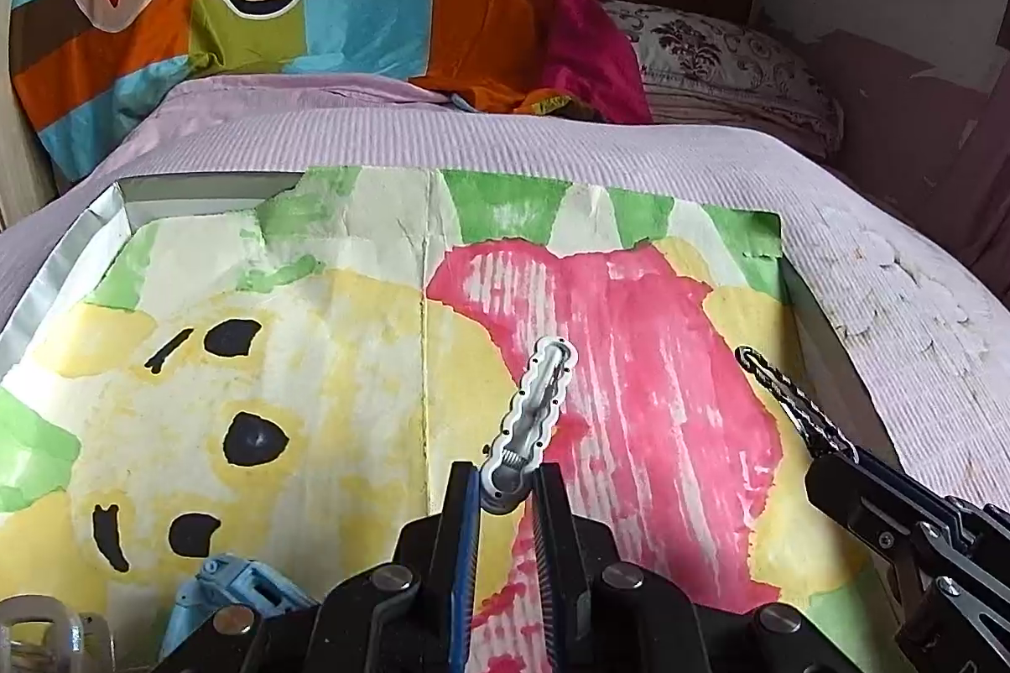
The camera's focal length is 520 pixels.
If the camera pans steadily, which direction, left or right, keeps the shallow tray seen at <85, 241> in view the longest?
left
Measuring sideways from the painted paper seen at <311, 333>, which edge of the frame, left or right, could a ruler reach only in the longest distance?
right
